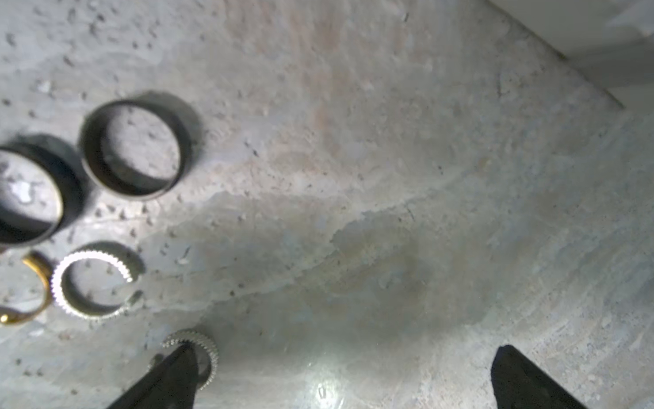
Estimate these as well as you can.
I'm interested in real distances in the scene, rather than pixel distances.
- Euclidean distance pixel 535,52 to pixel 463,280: 8.1 centimeters
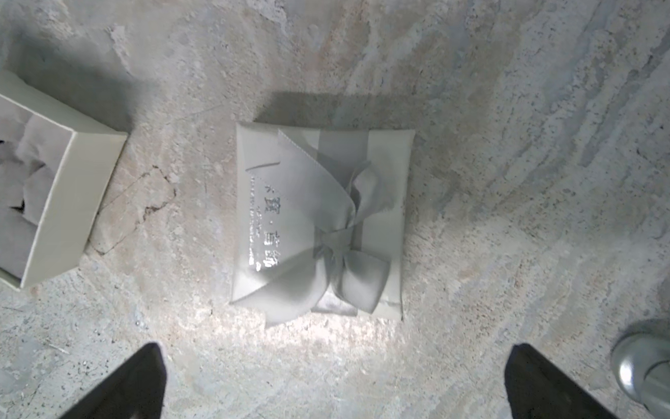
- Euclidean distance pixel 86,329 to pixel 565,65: 26.9 centimeters
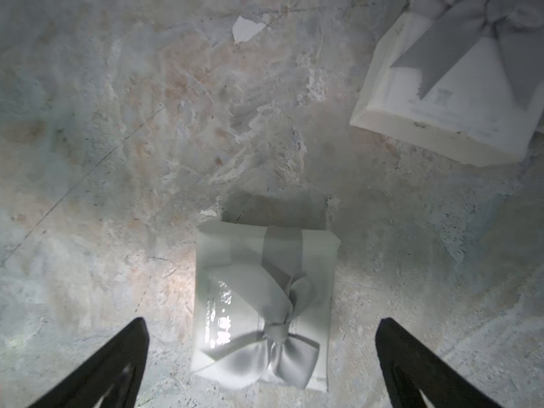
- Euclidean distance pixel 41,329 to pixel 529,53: 32.8 centimeters
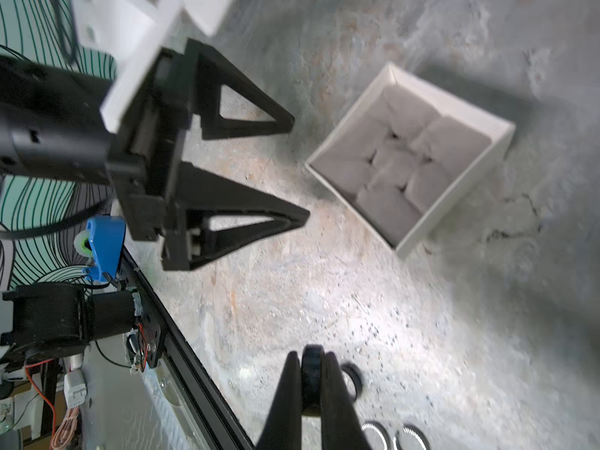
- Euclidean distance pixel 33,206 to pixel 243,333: 57.1 centimeters
